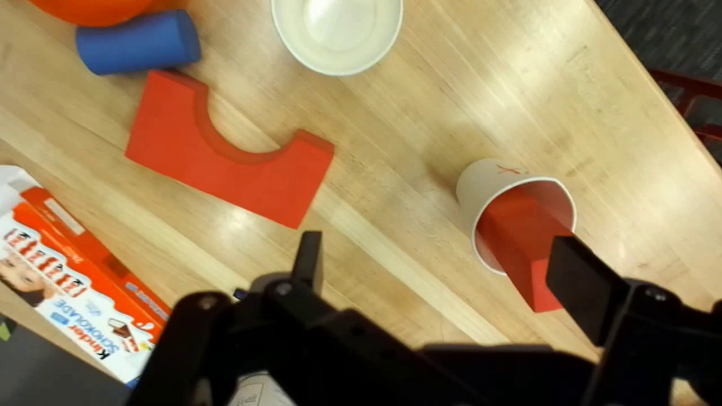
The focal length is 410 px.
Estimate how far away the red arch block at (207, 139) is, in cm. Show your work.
Physical span: about 14.9 cm
Edges: (139, 109), (318, 188)
Apparent span = sqrt((318 - 139)^2 + (188 - 109)^2) = 196 px
Depth = focal length * physical span / apparent span = 410 * 14.9 / 196 = 31.2 cm
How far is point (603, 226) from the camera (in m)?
0.408
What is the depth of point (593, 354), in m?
0.470
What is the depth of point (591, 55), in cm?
34.6
